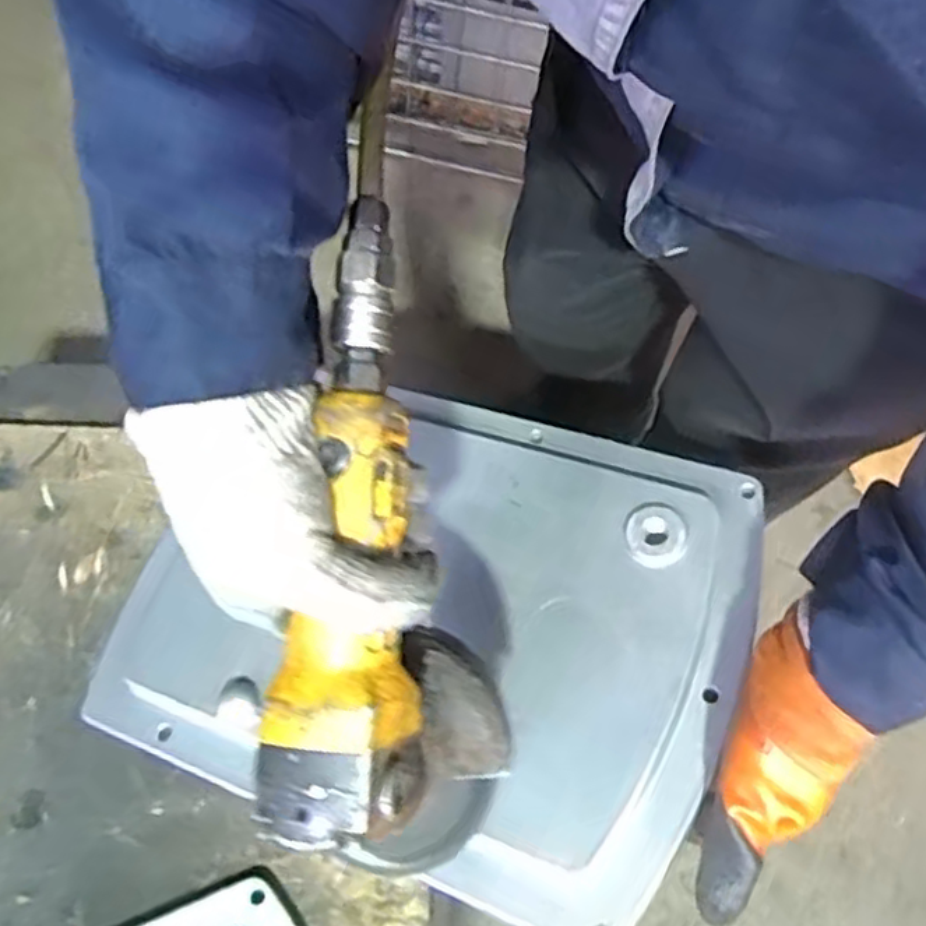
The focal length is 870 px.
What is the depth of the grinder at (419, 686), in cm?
33.3
